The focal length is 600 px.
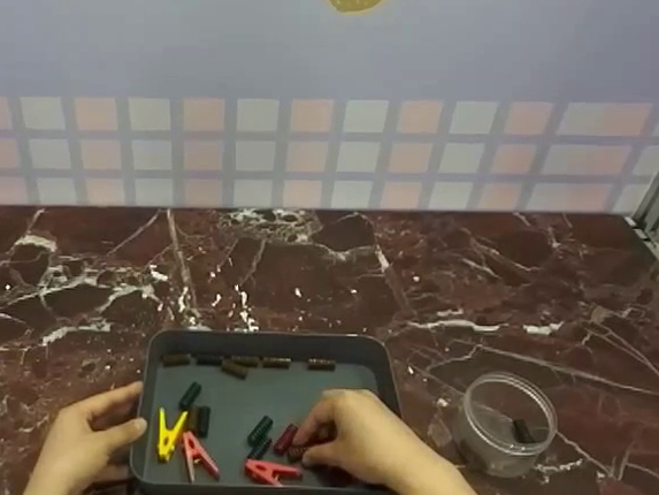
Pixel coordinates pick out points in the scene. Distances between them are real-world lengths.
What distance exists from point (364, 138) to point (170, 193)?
0.31 metres

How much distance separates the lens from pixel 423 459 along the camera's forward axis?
557 millimetres

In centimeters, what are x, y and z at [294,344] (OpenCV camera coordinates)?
(-4.3, 11.7, 74.2)

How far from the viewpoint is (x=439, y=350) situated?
783 mm

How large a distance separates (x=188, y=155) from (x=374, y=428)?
50.1 centimetres

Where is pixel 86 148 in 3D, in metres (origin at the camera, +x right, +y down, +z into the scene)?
(-0.362, -0.148, 0.853)

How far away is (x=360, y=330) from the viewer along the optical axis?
78.6 centimetres

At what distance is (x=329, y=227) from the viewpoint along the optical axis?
92.8cm

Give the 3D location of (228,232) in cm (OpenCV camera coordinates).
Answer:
(-14.9, -2.2, 89.1)

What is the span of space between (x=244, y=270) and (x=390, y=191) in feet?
0.93

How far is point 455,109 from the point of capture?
0.91m

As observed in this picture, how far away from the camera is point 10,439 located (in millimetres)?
594

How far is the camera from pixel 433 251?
36.17 inches

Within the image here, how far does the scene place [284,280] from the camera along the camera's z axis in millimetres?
831

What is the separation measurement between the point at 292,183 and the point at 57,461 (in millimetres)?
558

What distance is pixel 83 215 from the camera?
0.88m
